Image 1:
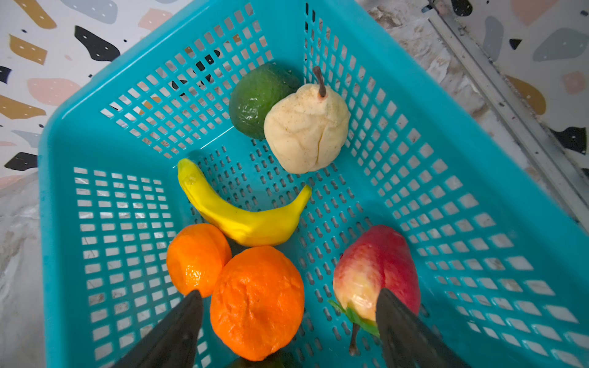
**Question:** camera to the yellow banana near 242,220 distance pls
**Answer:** About 187 millimetres

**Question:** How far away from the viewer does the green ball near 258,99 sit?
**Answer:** About 189 millimetres

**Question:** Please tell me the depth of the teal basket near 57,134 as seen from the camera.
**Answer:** About 176 millimetres

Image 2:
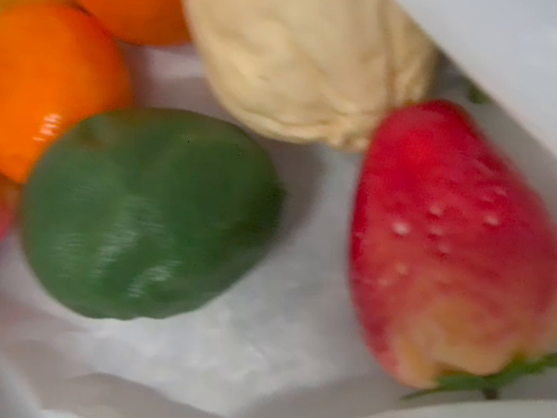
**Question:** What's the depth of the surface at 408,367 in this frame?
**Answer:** About 134 millimetres

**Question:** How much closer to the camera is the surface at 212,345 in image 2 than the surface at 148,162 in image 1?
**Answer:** 44 millimetres

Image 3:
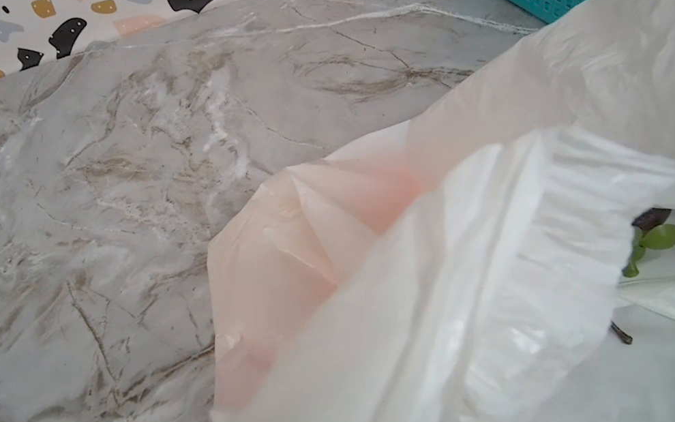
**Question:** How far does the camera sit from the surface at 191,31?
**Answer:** About 497 millimetres

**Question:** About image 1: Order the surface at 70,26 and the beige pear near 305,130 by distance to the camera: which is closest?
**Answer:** The beige pear near 305,130

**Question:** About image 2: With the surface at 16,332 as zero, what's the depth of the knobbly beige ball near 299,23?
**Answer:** About -73 millimetres

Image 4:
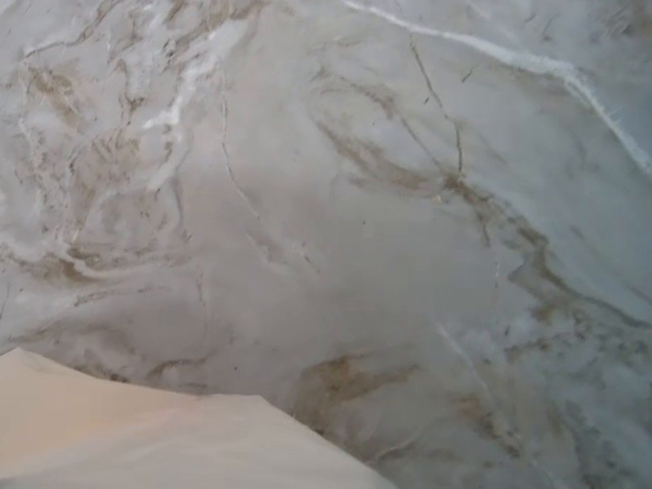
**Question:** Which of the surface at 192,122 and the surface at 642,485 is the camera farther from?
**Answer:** The surface at 192,122

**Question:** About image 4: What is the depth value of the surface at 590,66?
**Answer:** About 336 millimetres

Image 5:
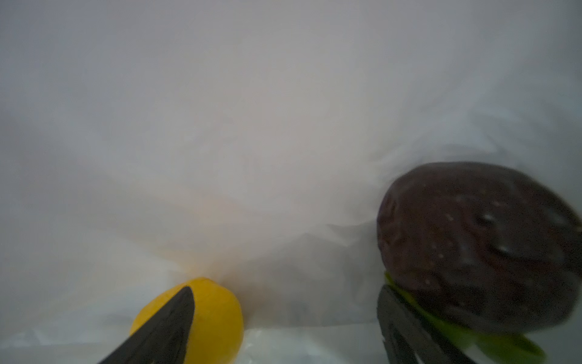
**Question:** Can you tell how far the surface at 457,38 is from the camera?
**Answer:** About 141 millimetres

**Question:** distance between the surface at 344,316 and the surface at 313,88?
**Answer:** About 163 millimetres

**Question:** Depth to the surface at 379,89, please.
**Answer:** About 154 millimetres

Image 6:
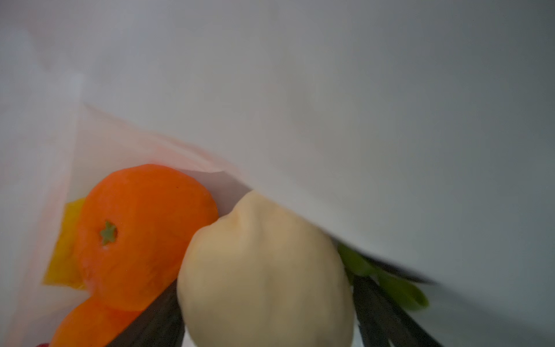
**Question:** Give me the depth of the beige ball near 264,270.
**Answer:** About 76 millimetres

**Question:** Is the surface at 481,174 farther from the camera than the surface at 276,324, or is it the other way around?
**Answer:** The surface at 481,174

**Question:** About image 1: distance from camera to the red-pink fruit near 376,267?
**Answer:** About 142 millimetres

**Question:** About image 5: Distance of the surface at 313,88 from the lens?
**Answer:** About 181 millimetres

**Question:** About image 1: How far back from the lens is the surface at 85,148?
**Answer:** About 189 millimetres

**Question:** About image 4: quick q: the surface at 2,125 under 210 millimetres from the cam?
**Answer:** No

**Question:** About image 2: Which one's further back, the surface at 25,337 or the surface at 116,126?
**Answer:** The surface at 25,337

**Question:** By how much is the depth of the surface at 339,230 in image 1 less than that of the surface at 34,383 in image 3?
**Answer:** 78 millimetres

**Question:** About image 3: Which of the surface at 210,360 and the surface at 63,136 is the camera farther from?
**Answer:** The surface at 63,136

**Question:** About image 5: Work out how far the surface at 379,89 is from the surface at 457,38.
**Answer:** About 57 millimetres

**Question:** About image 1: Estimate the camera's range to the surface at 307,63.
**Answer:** About 201 millimetres

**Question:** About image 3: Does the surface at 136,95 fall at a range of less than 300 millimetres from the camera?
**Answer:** No

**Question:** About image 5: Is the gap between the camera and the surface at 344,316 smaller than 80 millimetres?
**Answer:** No

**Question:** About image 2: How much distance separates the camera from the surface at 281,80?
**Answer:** About 151 millimetres

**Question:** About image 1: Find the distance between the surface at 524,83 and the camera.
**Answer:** About 224 millimetres

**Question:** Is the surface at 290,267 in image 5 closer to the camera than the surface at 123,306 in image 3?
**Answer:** Yes

